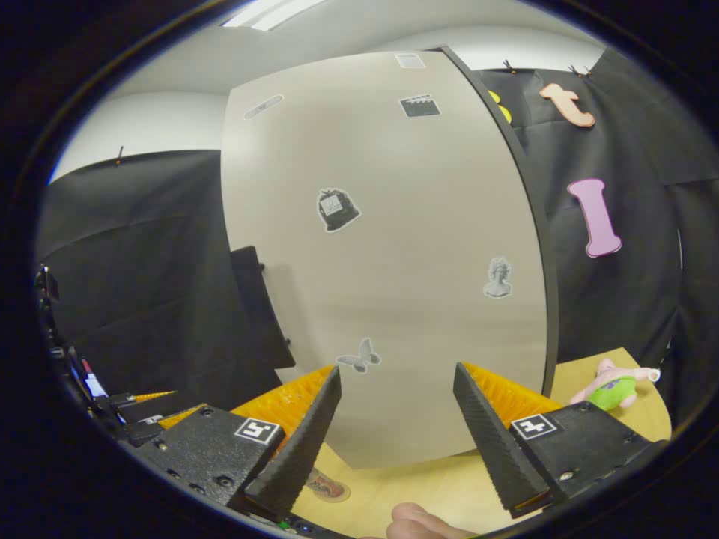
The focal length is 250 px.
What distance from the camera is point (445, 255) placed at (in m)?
0.235

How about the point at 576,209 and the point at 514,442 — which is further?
the point at 576,209

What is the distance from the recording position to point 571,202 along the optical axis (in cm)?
52.6

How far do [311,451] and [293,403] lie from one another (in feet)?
0.098

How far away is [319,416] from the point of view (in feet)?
0.323

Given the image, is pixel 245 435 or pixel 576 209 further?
pixel 576 209

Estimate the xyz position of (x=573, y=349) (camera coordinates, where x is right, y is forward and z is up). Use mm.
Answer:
(735, 545, -318)

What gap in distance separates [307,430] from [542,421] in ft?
0.317

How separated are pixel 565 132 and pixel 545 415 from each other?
998mm

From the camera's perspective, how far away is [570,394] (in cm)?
36.9

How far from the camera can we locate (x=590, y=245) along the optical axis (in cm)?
50.2

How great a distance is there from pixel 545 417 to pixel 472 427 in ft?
0.149

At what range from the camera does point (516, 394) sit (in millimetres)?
84

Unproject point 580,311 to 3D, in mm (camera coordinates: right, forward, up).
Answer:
(725, 533, -154)

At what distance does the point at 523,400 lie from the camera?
3.02 inches

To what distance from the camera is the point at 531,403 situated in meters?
0.073

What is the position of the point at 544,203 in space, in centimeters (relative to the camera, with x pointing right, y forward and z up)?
(58.9, 58.1, 25.4)

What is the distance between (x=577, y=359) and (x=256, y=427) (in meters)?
0.981

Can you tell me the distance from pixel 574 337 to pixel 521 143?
80.1 centimetres

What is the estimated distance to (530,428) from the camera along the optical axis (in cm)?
5.2
